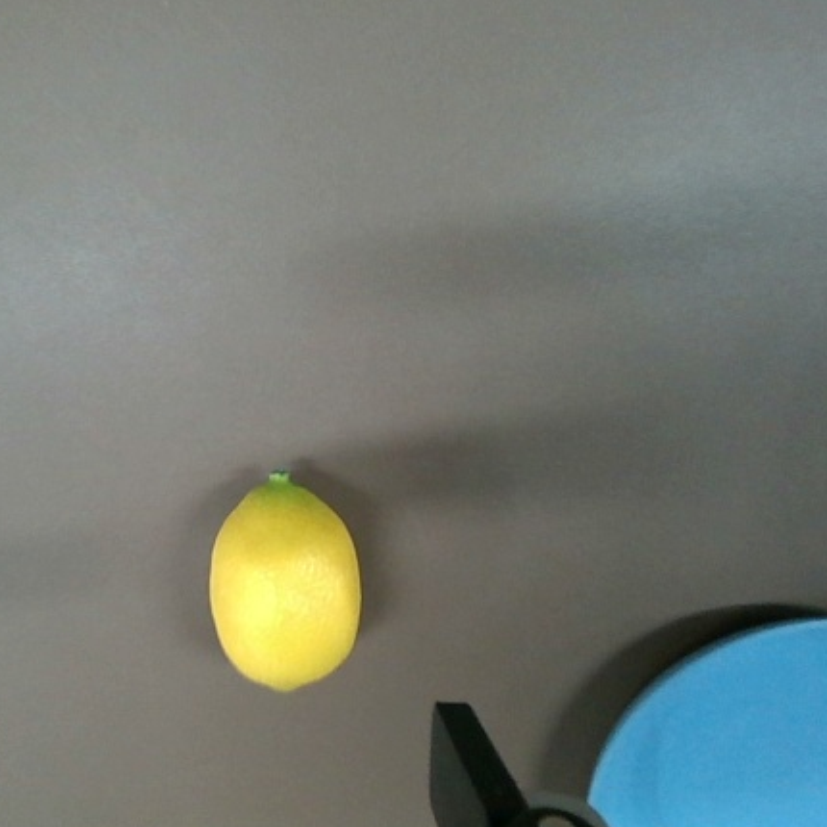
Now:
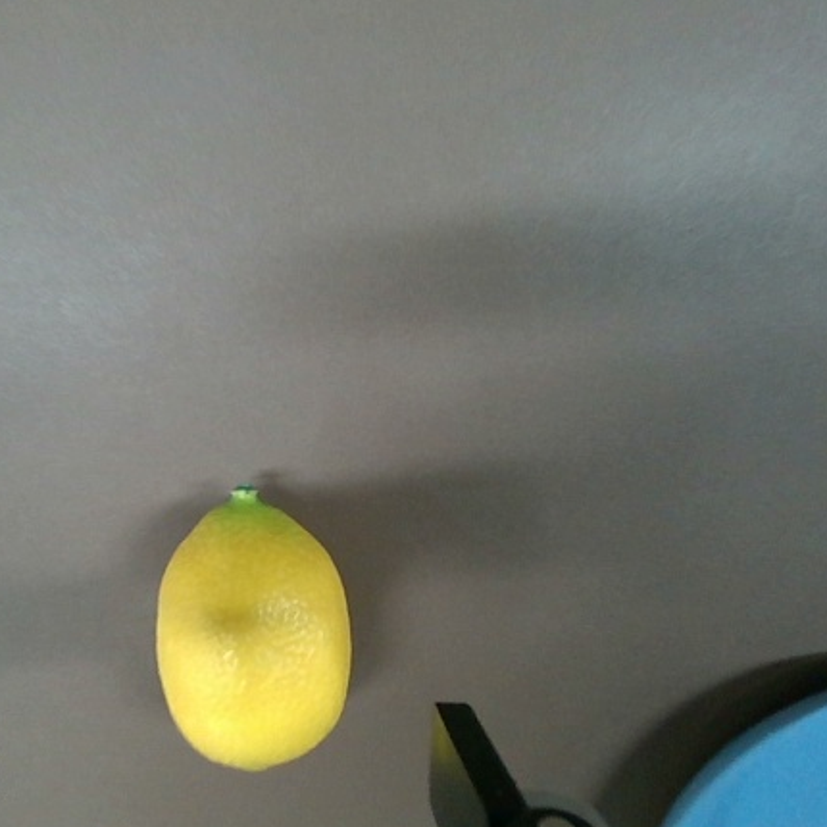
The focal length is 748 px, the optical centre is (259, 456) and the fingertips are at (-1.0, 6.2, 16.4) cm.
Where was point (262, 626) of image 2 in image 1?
[294, 575]
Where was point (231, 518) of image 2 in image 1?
[269, 494]
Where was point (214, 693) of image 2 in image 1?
[256, 627]
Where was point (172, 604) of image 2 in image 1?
[224, 560]
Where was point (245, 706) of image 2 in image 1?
[280, 637]
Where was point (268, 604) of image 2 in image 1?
[298, 559]
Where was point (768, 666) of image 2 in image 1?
[708, 609]
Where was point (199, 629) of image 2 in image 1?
[245, 578]
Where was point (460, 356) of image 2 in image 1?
[464, 340]
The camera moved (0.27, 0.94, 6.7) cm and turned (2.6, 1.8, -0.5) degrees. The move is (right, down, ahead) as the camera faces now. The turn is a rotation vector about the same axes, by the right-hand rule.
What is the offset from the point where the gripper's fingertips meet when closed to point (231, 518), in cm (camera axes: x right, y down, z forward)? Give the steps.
Same point in image 1: (269, 494)
Lens distortion: small, but the shift is too small to rely on once the turn is undone
Depth by eye ≈ 23.4 cm
Right of the camera = (x − centre x) × depth ÷ focal length = (231 − 259) × 23.4 ÷ 748 = -0.9 cm
Down from the camera = (y − centre y) × depth ÷ focal length = (518 − 456) × 23.4 ÷ 748 = 1.9 cm
Offset = (right, down, depth) − fingertips = (-0.9, 1.9, 23.4) − (-1.0, 6.2, 16.4) = (0.1, -4.3, 7.0) cm
Between the fingers? no
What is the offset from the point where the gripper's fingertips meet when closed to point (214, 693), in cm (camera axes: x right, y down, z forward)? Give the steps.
Same point in image 1: (256, 627)
Lens distortion: small
Corrected for the turn = (256, 627) rotated by (-2.6, -1.8, 0.5) degrees = (231, 663)
Disparity in y = 663 − 693 = -30 px
Pixels from centre = 663 − 456 = 207 px
Depth = (focal length × move down − pixels from centre × move ahead) ÷ disparity = (748 × 0.94 − 207 × 6.7) ÷ (-30) = (703.12 − 1386.9) ÷ (-30) = -683.78 ÷ (-30) = 22.8 cm
Right of the camera = (x − centre x) × depth ÷ focal length = (214 − 259) × 22.8 ÷ 748 = -1.4 cm
Down from the camera = (y − centre y) × depth ÷ focal length = (693 − 456) × 22.8 ÷ 748 = 7.2 cm
Offset = (right, down, depth) − fingertips = (-1.4, 7.2, 22.8) − (-1.0, 6.2, 16.4) = (-0.4, 1.0, 6.4) cm
Between the fingers? no
